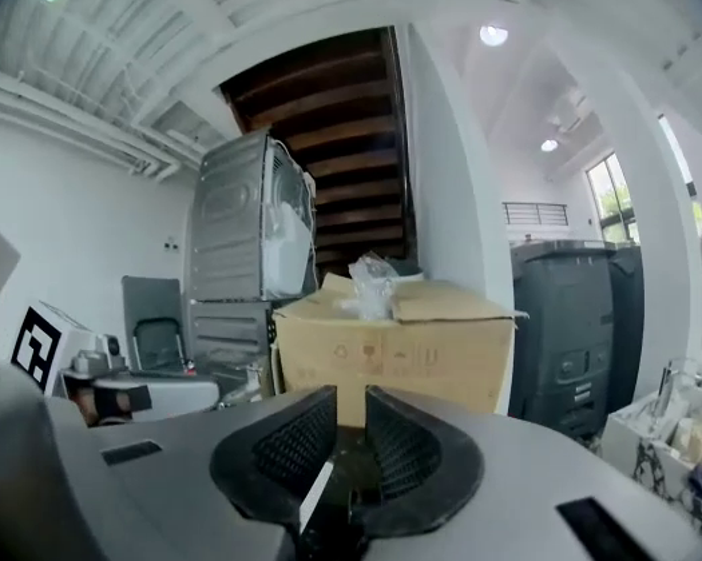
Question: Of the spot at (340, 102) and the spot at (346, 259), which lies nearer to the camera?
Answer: The spot at (340, 102) is the nearer one.

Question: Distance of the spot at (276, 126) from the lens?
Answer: 138.5cm or so.

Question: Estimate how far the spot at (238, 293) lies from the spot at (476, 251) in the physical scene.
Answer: Around 93.3cm.

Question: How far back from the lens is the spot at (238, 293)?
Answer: That's 81.1cm.

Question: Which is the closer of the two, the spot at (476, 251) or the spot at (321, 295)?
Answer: The spot at (476, 251) is closer.

